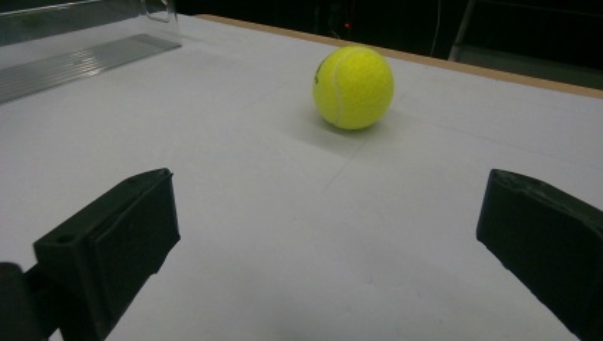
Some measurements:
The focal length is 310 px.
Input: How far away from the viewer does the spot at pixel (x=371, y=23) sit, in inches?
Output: 65.4
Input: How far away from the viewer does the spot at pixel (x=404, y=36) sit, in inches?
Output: 61.1
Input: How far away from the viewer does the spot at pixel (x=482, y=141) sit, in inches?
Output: 10.2
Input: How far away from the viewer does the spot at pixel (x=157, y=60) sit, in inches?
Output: 15.3
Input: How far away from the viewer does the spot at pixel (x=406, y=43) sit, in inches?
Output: 61.6
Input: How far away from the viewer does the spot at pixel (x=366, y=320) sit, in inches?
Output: 5.5
